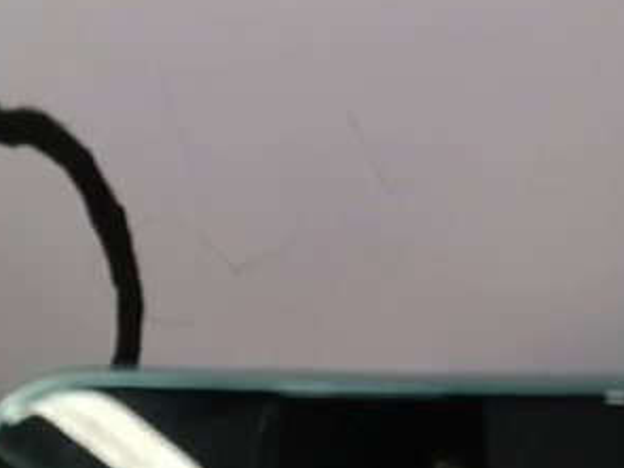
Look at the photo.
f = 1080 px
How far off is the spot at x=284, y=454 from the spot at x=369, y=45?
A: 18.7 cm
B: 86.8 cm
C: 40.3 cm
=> C: 40.3 cm
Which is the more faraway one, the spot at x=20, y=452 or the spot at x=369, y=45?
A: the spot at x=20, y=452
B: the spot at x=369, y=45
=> B: the spot at x=369, y=45
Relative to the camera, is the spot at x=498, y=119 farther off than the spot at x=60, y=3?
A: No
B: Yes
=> B: Yes
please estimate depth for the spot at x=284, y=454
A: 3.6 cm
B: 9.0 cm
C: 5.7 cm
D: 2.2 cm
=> B: 9.0 cm
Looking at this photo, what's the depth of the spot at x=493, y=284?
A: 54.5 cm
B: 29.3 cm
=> A: 54.5 cm
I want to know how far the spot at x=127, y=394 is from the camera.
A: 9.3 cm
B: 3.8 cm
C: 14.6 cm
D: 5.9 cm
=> A: 9.3 cm
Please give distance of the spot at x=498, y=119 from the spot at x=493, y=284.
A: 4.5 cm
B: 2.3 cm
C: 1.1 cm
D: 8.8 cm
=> D: 8.8 cm
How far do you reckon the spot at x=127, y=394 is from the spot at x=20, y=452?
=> 1.1 cm.
